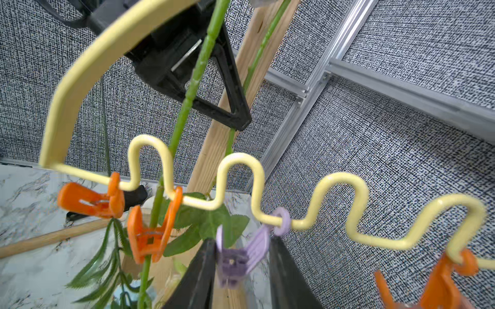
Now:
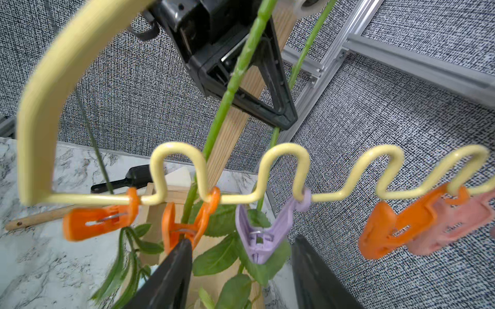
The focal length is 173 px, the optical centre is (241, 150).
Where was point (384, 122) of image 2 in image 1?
[368, 142]
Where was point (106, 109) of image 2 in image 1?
[89, 129]
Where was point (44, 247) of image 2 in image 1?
[4, 287]
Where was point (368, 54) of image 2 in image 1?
[348, 77]
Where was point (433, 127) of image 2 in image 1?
[414, 147]
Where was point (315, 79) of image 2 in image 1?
[301, 99]
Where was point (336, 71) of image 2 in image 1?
[321, 92]
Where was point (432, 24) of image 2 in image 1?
[404, 52]
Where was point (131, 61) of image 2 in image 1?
[118, 82]
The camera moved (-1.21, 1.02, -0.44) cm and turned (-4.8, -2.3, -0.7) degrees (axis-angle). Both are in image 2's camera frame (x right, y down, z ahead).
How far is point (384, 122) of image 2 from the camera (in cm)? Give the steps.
Same point in image 1: (368, 142)
Lens distortion: small
Corrected for the turn = (368, 142) rotated by (4.8, 2.3, 0.7) degrees = (380, 129)
Shift in y = 129 - 122 = 7 px, too small to triangulate
Depth ≈ 36.5 cm
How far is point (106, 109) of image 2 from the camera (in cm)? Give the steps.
Same point in image 1: (89, 129)
Lens distortion: small
Corrected for the turn = (89, 129) rotated by (4.8, 2.3, 0.7) degrees = (99, 113)
Shift in x = 99 - 106 = -7 px, too small to triangulate
Depth ≈ 46.5 cm
